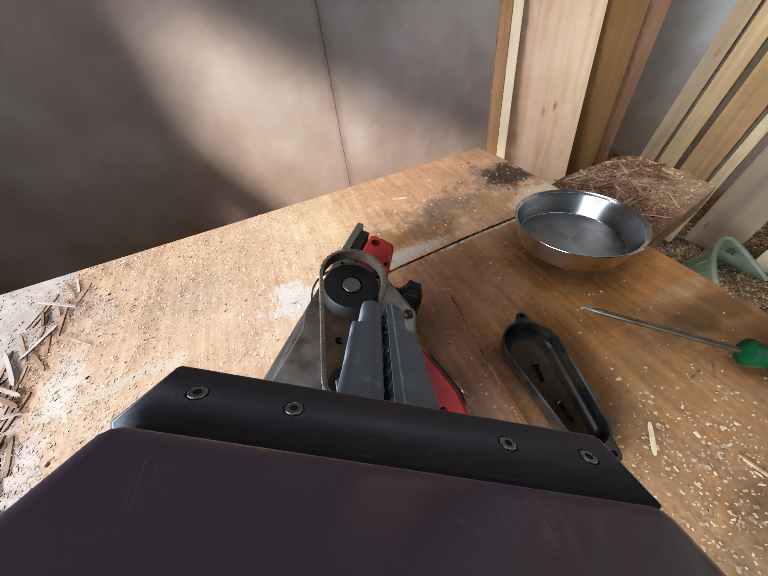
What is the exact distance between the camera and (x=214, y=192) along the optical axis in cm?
157.1

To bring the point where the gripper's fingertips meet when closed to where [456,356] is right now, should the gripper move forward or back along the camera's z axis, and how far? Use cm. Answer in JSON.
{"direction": "forward", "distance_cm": 11.1}

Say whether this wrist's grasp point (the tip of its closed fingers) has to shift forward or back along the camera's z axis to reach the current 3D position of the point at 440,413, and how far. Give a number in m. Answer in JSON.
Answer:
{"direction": "back", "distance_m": 0.112}

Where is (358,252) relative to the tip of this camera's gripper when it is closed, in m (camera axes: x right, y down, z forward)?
(-0.016, -0.047, 0.031)

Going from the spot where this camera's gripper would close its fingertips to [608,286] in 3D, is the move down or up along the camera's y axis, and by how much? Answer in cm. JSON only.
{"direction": "up", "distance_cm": 2.2}

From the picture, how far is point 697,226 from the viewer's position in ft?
4.64

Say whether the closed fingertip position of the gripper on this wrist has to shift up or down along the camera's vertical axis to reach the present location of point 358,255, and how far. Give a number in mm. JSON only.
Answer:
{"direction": "up", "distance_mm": 45}

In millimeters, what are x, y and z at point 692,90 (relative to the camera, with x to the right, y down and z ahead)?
(1424, -912, 1323)

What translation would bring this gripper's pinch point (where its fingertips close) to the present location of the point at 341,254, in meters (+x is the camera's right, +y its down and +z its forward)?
(-0.029, -0.046, 0.029)

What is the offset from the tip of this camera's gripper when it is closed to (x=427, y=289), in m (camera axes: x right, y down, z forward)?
(0.058, -0.019, 0.175)

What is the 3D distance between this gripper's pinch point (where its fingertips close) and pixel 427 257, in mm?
232

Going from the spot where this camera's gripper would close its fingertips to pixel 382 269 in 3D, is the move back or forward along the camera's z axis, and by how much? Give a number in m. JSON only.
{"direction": "forward", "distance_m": 0.024}

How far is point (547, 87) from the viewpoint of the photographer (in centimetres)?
114.7

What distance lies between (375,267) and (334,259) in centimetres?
3.1

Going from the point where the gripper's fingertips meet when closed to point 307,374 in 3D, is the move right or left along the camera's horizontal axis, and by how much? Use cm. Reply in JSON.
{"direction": "left", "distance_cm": 4.5}

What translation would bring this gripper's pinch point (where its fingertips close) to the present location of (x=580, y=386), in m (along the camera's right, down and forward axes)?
(0.176, 0.066, 0.068)

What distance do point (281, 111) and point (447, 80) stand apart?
95.7cm

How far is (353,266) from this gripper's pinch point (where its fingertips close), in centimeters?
5.8

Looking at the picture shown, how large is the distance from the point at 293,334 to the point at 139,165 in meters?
1.72

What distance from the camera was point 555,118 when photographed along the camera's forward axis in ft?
3.90
